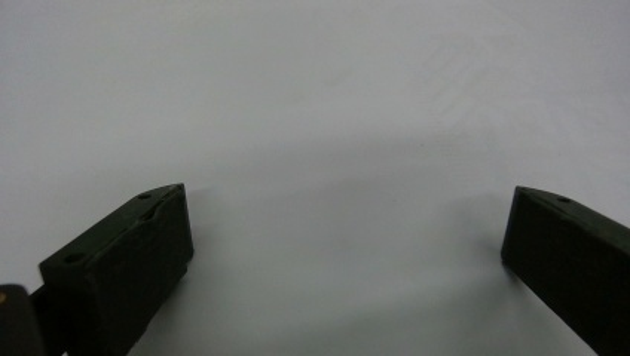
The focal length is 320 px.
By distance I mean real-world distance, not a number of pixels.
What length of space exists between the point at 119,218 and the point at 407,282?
8.5cm

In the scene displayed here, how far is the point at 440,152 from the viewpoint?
12.6 cm

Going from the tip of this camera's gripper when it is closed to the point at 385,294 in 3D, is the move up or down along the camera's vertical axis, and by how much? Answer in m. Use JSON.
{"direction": "down", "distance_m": 0.030}

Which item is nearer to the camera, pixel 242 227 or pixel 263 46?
pixel 242 227

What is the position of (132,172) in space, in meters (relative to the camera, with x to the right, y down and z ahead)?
(-0.070, -0.002, 0.123)

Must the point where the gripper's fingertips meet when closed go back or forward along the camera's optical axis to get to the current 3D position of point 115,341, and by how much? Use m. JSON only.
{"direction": "back", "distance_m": 0.053}

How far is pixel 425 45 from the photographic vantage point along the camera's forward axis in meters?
0.150

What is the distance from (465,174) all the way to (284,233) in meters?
0.072

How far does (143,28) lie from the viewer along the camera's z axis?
15.6 centimetres

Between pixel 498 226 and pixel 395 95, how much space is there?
6.5cm

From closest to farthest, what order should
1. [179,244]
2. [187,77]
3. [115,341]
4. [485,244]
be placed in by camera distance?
1. [115,341]
2. [179,244]
3. [485,244]
4. [187,77]

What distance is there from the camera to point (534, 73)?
14.3 centimetres

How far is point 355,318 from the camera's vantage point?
0.101 meters

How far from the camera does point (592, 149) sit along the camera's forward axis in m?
0.127

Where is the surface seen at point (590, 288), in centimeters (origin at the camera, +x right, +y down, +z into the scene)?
(5.7, 2.3, 6.6)

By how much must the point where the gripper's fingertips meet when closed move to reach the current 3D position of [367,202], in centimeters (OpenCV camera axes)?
(1.0, 0.1, 0.4)

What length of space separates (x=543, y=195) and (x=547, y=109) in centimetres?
7.4

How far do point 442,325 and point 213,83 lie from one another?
128mm

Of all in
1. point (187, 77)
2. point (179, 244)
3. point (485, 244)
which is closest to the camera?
point (179, 244)

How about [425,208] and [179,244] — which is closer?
[179,244]

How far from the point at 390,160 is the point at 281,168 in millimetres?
42

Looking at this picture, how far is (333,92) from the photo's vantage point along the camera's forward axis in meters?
0.139

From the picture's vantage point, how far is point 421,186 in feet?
0.395

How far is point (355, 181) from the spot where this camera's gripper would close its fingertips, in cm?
1.1

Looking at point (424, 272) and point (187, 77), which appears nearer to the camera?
point (424, 272)

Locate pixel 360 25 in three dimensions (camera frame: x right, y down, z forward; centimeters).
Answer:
(2.2, -7.4, 15.6)

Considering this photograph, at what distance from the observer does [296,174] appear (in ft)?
0.402
